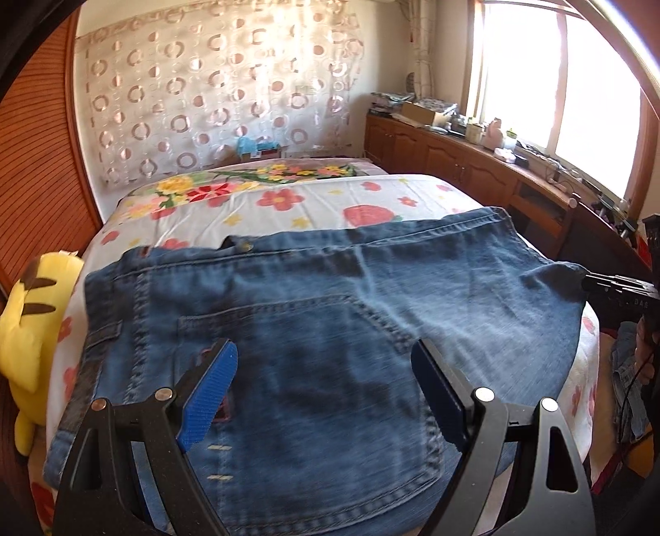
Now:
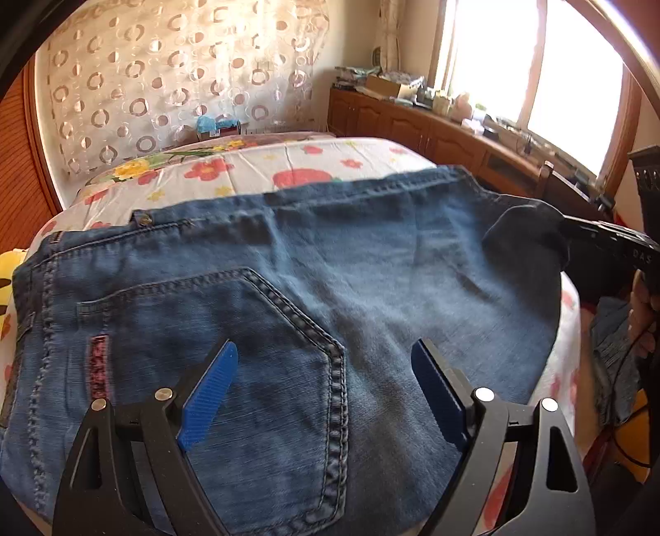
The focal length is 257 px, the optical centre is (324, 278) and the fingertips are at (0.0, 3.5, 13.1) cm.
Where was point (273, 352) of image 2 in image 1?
[379, 358]
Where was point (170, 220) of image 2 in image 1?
[270, 248]
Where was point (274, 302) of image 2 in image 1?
[376, 321]
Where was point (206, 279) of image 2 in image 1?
[317, 302]
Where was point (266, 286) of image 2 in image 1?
[368, 309]
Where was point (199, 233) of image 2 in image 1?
[298, 262]
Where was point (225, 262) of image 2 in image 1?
[327, 288]
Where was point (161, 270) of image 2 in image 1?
[271, 292]
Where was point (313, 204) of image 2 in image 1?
[390, 243]
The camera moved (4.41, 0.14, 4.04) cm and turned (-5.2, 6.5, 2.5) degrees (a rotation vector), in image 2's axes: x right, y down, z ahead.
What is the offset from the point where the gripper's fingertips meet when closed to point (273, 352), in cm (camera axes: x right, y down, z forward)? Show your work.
Match in image 1: (379, 358)
Lens distortion: small
With the camera's turn undone = (379, 358) rotated by (5.2, -6.5, -2.5) degrees = (351, 330)
Shift in x = 351 - 273 = 78 px
Pixels from centre = 351 - 324 = 27 px
Depth = (focal length * move right - pixels from centre * move ahead) / shift = (257 * 4.41 - 27 * 4.04) / 78 = (1133.37 - 109.08) / 78 = 1024.29 / 78 = 13.1 cm
Right of the camera: about -2.7 cm
Down from the camera: about 4.0 cm
Offset = (right, down, depth) - fingertips = (-2.7, 4.0, 13.1) - (0.0, 3.5, 13.1) = (-2.7, 0.5, 0.0) cm
If I closed now, would that point be between the fingertips? maybe
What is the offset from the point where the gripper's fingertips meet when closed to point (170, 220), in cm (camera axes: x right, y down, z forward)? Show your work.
Match in image 1: (270, 248)
Lens distortion: too large to triangulate
Depth: about 16.6 cm
Right of the camera: about -11.7 cm
Down from the camera: about -4.4 cm
Offset = (right, down, depth) - fingertips = (-11.7, -4.4, 16.6) - (0.0, 3.5, 13.1) = (-11.7, -7.9, 3.5) cm
If I closed now, would that point be between the fingertips? no
